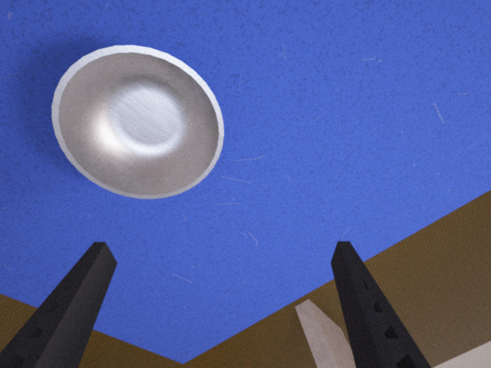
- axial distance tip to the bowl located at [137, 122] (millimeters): 97
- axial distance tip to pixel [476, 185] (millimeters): 150
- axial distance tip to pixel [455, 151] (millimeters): 146
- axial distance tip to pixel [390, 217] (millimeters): 130
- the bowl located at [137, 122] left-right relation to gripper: left
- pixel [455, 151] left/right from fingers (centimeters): right by 19.8
